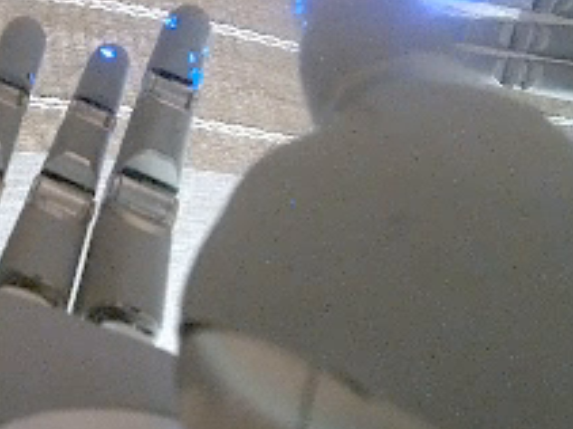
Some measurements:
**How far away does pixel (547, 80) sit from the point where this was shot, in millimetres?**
411

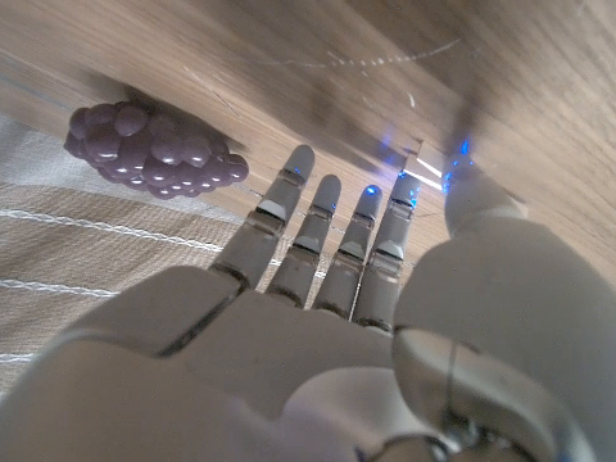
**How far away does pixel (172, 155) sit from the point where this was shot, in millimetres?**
214

